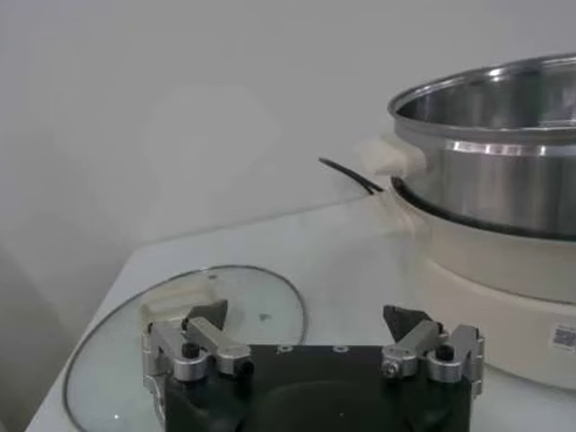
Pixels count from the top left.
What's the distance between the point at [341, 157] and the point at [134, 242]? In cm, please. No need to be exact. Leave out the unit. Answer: 41
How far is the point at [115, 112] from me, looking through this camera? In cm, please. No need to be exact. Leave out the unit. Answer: 61
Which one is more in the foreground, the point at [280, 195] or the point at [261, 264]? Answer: point at [261, 264]
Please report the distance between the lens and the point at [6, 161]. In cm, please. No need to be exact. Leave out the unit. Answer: 62
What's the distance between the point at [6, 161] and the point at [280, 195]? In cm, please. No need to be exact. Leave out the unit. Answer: 45
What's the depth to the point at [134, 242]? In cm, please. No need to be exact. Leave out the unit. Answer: 71
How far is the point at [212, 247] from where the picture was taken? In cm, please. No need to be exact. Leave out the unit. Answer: 66
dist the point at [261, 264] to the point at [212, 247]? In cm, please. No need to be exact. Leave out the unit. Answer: 12
